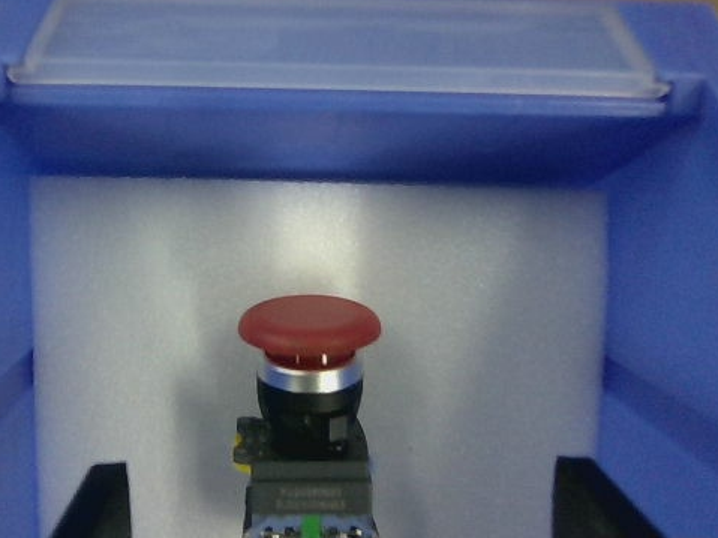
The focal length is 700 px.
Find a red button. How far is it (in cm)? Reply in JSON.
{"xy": [308, 331], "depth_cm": 17.9}
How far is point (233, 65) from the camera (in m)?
0.17
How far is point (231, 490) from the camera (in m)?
0.22
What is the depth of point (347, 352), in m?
0.18
